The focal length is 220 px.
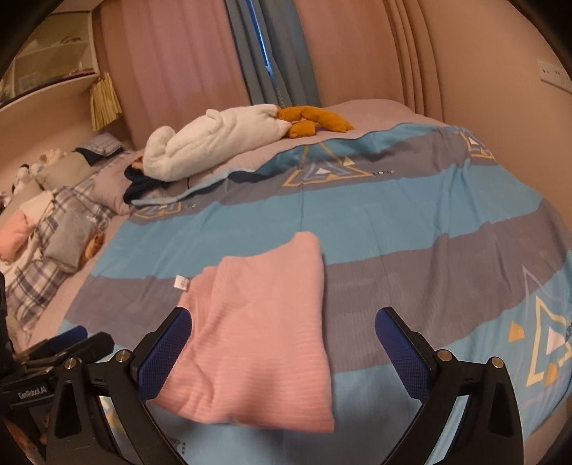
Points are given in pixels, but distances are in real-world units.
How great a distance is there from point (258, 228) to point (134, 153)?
1.112 metres

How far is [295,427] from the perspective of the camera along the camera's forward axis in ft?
0.474

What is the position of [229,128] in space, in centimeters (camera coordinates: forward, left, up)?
(63.7, 18.6, 38.3)

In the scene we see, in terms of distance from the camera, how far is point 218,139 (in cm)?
62.6

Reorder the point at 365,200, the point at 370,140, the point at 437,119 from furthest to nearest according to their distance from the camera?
1. the point at 437,119
2. the point at 370,140
3. the point at 365,200

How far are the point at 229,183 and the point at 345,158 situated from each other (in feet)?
1.157

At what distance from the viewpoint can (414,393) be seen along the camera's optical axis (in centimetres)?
6.1

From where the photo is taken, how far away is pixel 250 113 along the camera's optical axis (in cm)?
67.6

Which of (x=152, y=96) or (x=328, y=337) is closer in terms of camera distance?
(x=328, y=337)

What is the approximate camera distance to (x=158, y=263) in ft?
1.400

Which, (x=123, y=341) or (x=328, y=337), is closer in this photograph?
(x=328, y=337)

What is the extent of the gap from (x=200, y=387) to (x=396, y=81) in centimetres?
161.9

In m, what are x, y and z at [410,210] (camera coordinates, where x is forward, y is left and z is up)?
(0.370, -0.238, 0.065)

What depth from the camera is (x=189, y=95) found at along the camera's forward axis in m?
1.137

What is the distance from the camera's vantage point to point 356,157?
58.7cm

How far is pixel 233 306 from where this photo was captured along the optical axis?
280mm

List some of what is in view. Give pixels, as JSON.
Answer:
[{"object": "curtains", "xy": [186, 57]}]

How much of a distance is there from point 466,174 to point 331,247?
1.360 ft
